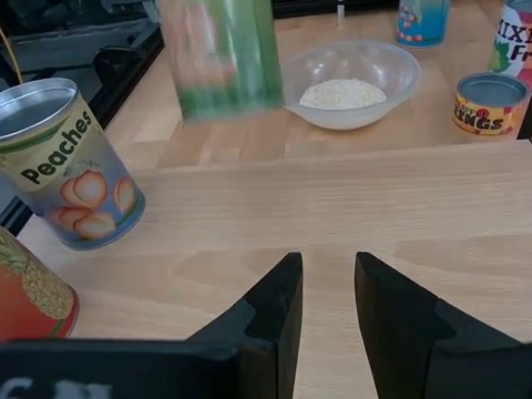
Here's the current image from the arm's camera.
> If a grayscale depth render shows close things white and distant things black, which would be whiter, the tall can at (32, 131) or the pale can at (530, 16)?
the tall can
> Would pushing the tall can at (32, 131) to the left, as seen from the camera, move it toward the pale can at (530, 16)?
no
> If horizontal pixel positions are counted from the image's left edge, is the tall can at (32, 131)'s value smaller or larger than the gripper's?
smaller
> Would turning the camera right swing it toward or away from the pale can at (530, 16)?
toward
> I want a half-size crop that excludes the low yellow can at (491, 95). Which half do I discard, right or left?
right
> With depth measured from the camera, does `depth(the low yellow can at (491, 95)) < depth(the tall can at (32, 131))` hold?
no
